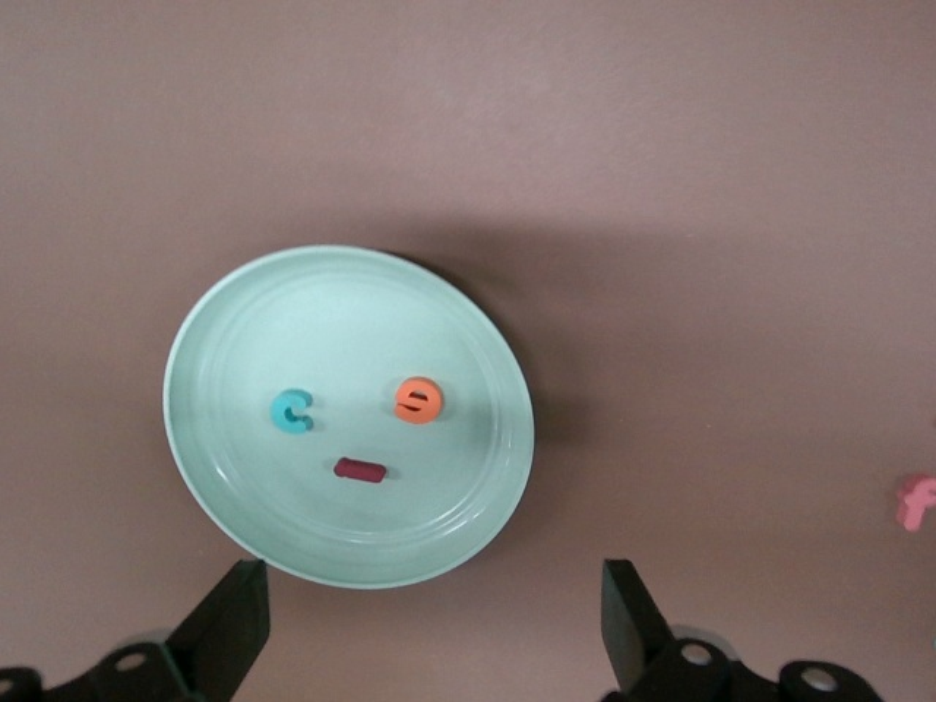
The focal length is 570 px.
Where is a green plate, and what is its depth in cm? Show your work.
Position in the image: (351, 315)
Opposite edges: (168, 357), (529, 477)
Apparent size = √((529 − 168)² + (477 − 357)²) = 380 px
Physical size ≈ 19.6 cm
Distance = focal length × physical size / apparent size = 570 × 19.6 / 380 = 29.4 cm
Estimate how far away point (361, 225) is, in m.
0.29
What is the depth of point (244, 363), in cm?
31.1
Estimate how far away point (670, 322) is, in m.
0.30
